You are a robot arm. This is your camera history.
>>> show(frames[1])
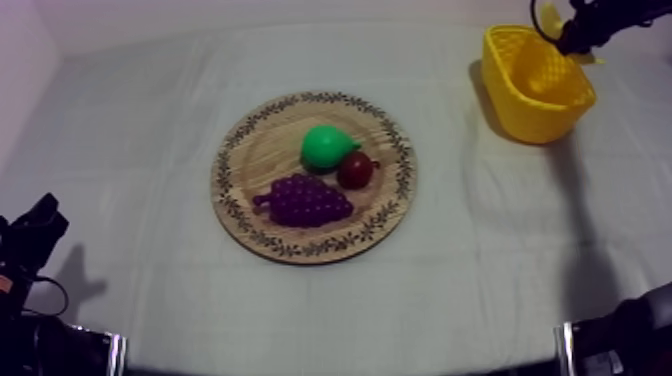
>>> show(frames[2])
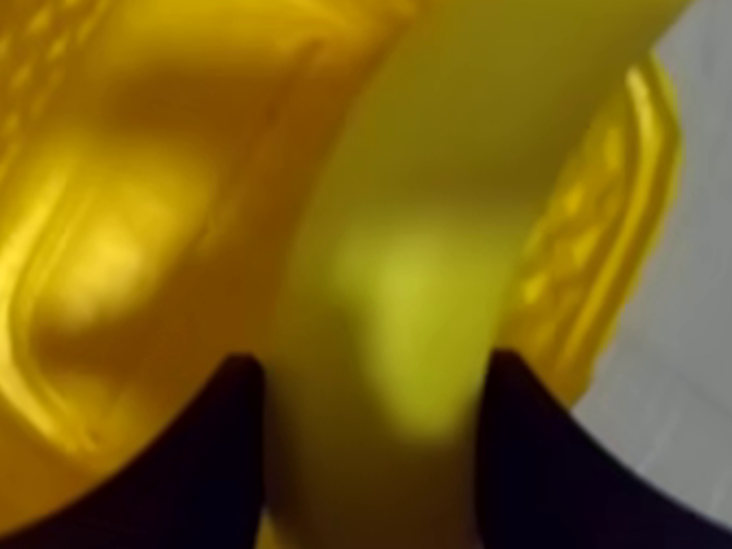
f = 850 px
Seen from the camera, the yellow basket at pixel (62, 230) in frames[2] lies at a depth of 268 millimeters.
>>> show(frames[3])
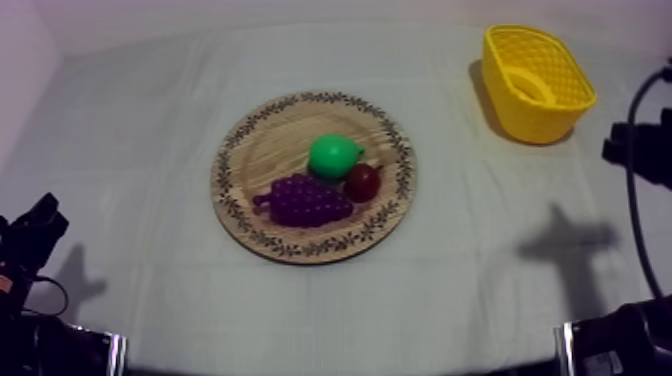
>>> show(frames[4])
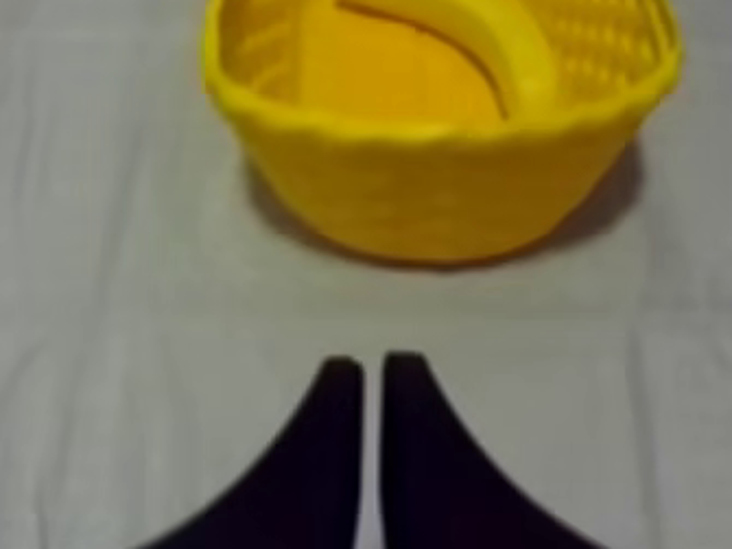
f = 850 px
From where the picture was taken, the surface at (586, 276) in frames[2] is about 226 millimeters away.
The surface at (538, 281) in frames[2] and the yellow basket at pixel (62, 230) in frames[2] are 153 millimeters apart.
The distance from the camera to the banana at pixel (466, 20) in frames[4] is 432 millimeters.
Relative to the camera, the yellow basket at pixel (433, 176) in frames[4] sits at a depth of 289 millimeters.
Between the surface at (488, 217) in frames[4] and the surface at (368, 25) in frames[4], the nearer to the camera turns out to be the surface at (488, 217) in frames[4].
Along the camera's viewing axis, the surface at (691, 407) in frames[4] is 330 millimeters out.
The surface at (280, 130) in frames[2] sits 286 millimeters from the camera.
